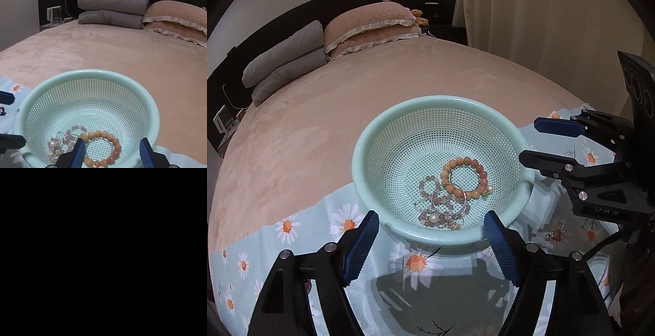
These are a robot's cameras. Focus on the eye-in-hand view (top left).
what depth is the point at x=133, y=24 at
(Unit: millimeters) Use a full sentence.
Relative to the camera, the point at x=133, y=24 sits at a depth of 1135 mm.
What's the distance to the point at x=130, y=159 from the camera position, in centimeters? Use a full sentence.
Seen from the camera, the point at x=130, y=159 lies at a depth of 13.0 cm.
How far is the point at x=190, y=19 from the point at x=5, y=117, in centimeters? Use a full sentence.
In the real scene, the point at x=190, y=19 and the point at x=5, y=117 are separated by 130.1 cm, point to point.
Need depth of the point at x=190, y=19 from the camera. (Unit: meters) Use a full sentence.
The range from the camera to the point at x=190, y=19 is 0.929 m.
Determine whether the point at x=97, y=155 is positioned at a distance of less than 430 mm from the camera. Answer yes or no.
Yes.
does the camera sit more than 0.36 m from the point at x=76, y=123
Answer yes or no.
No.
